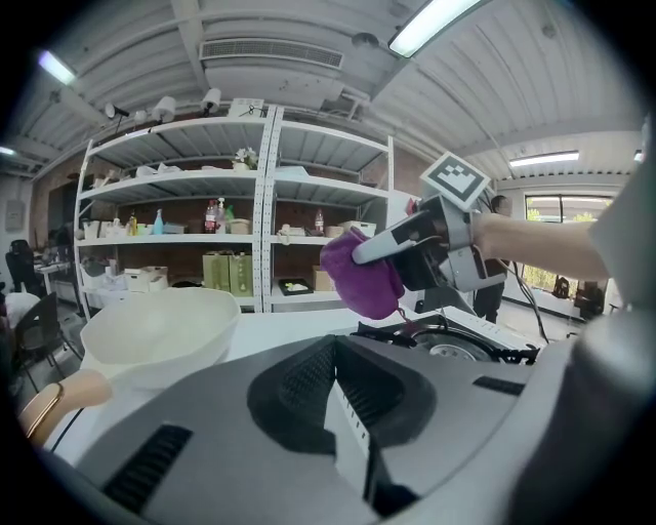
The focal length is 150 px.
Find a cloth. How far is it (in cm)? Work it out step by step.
Pixel: (370, 288)
Opposite edges: (336, 239), (389, 314)
Size in pixels = √((389 - 336)² + (314 - 239)²) = 92 px
Real size ≈ 12.9 cm
Distance = focal length × real size / size in pixels = 150 × 12.9 / 92 = 21.0 cm
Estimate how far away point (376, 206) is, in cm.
141.0
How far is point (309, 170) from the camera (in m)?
1.592
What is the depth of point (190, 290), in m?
0.314
